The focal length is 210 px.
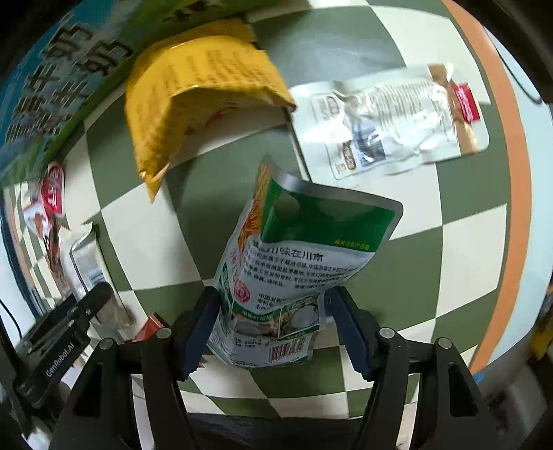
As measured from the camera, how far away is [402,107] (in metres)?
0.096

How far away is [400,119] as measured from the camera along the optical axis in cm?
9.9

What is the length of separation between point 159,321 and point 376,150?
0.227 meters

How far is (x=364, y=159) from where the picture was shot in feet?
0.362

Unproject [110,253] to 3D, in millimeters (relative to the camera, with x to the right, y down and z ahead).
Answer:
(-159, 18, 161)

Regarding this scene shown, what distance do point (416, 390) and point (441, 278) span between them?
7.23 inches

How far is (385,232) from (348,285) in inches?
2.82

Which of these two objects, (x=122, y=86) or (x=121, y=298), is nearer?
(x=122, y=86)

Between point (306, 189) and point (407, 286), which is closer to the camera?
point (306, 189)

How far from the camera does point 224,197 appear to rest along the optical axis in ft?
0.432

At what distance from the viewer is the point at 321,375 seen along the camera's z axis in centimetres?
17.3

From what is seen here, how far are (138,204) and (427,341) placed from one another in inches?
11.22

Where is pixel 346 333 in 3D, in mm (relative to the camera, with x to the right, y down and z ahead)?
(31, 43, 83)

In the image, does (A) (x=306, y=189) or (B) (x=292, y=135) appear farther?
(B) (x=292, y=135)

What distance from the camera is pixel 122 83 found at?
0.108 metres

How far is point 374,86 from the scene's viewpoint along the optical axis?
0.312ft

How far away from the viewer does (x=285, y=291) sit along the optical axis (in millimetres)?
93
